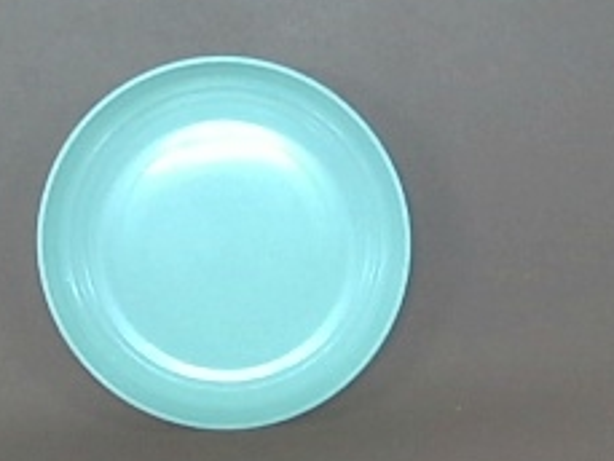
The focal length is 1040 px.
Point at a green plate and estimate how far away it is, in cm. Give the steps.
Pixel: (223, 231)
Opposite edges: (38, 242), (408, 242)
Span in pixels = 408 - 38 = 370 px
True span ≈ 19.6 cm
Depth = focal length · true span / span in pixels = 1040 · 19.6 / 370 = 55.1 cm
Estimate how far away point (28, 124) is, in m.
0.563
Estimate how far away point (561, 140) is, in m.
0.569
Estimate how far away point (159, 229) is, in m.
0.569
